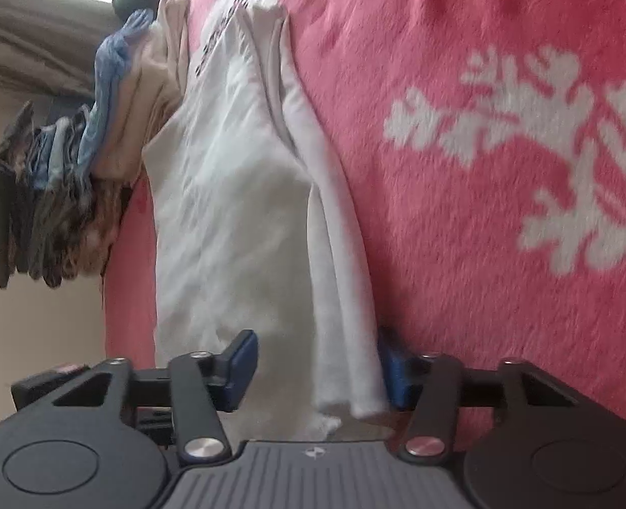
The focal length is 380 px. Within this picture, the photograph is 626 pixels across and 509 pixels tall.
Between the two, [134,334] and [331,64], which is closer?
[331,64]

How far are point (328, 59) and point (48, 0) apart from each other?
5.436 ft

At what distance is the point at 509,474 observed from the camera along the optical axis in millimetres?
49

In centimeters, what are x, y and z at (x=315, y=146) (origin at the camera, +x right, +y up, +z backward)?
(0.1, 5.6, -19.4)

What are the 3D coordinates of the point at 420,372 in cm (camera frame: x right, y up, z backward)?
(2.9, -3.1, -9.6)

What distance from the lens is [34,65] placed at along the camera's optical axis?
119.9 cm

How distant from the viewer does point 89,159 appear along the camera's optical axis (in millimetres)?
495

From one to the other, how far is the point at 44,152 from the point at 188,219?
1.649 feet

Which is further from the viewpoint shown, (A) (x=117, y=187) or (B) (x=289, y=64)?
(A) (x=117, y=187)

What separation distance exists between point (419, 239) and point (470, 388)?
0.078 m

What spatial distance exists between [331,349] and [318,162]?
94 millimetres

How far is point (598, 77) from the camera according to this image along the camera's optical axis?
0.321ft

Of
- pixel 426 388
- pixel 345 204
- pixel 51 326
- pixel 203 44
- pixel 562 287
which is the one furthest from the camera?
pixel 51 326

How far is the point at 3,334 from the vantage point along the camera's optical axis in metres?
1.092

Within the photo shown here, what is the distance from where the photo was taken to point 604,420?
0.055m

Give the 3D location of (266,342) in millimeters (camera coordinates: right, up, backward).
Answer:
(-24, -45, -191)

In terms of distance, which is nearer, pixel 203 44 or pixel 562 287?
pixel 562 287

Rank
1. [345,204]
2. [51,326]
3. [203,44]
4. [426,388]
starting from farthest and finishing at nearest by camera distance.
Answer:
[51,326] > [203,44] > [345,204] > [426,388]

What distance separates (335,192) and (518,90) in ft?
0.303

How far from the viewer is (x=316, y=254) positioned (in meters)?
0.169

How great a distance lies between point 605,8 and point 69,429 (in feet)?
0.677

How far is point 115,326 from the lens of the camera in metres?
0.553

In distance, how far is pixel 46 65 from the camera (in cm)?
124.4
